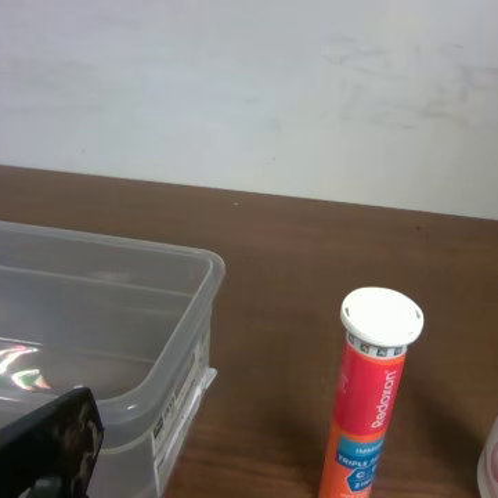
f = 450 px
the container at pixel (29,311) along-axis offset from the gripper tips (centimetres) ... 19.9
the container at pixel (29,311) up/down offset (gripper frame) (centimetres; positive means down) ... 10.4
